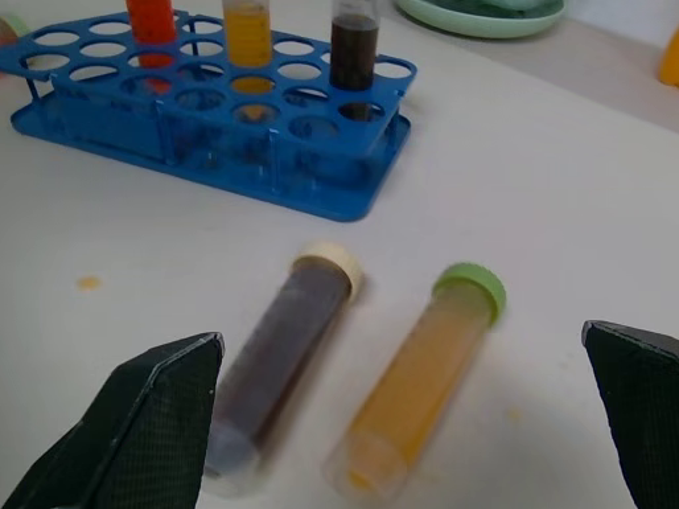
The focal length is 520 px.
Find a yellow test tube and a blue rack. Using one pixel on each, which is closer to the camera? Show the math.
Yellow test tube: at (381, 447), depth ≈ 19.4 cm
Blue rack: at (287, 146), depth ≈ 29.6 cm
Compare the depths: 19.4 < 29.6
Closer to the camera: yellow test tube
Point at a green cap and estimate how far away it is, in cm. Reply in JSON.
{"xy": [472, 273], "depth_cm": 24.5}
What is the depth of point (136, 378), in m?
0.07
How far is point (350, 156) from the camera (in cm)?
28.9
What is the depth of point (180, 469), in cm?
7.8
